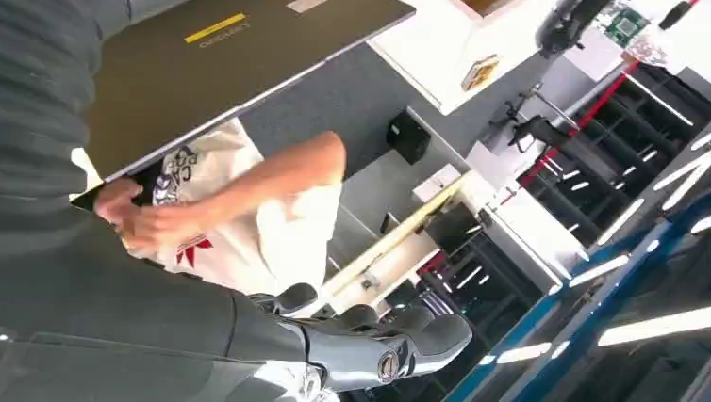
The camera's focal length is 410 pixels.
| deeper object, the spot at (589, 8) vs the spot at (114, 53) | the spot at (589, 8) |
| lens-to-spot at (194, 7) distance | 0.499 meters |
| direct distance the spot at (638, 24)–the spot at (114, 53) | 0.907 meters |
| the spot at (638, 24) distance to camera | 0.790 meters |
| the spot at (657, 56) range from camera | 0.806 meters |
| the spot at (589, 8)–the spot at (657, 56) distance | 0.230 meters |
